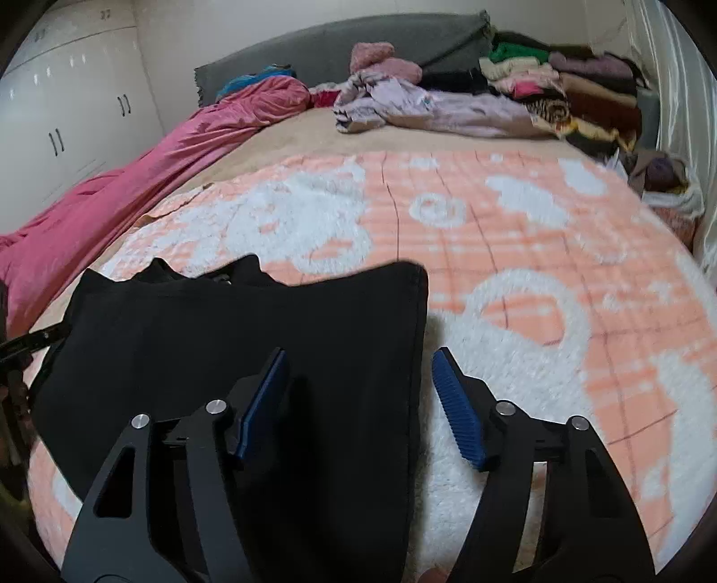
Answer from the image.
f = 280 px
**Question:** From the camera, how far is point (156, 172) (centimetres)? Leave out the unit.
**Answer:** 57.5

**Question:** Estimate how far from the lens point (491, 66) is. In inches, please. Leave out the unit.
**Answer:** 41.7

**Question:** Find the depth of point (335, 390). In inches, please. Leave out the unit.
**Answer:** 5.1

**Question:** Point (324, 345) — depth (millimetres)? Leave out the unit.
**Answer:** 149

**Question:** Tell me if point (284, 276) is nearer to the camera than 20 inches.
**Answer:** yes

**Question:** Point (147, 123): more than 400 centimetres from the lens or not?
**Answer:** no

